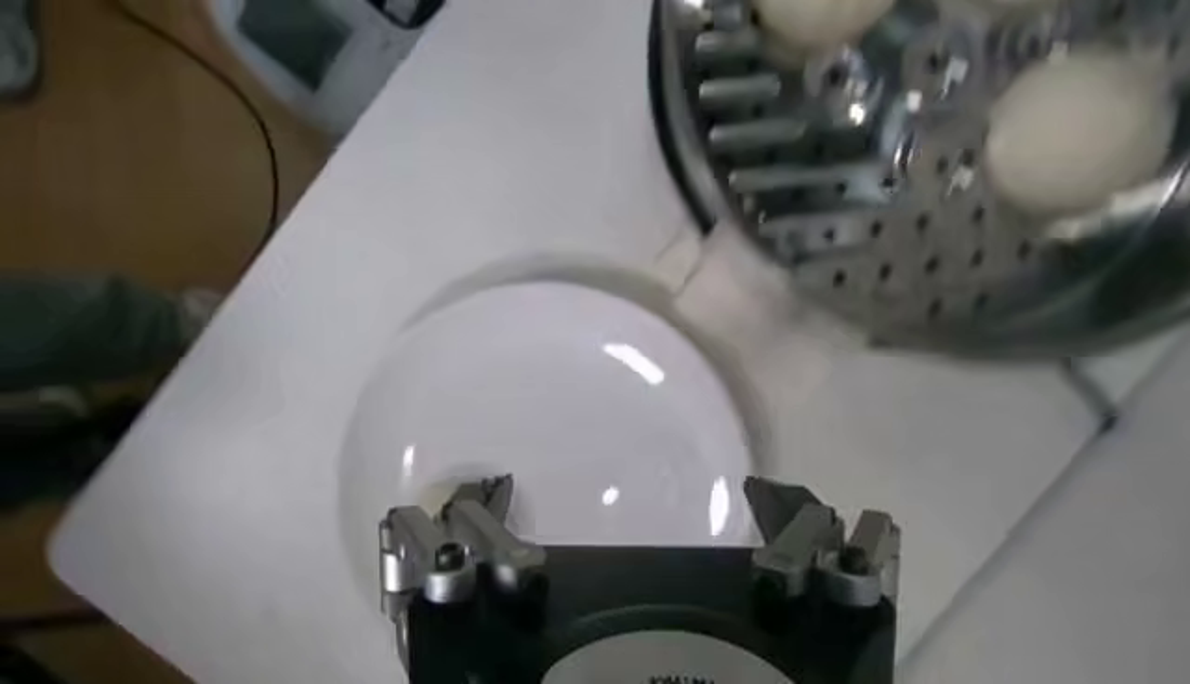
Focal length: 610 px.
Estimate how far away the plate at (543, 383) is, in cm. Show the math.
True size ≈ 29.2 cm
Edge pixels: (344, 454), (731, 400)
Apparent size = √((731 - 344)² + (454 - 400)²) = 391 px
Distance = focal length · true size / apparent size = 610 · 29.2 / 391 = 45.6 cm
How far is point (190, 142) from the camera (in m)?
1.200
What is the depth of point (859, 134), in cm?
31.4
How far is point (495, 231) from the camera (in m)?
0.466
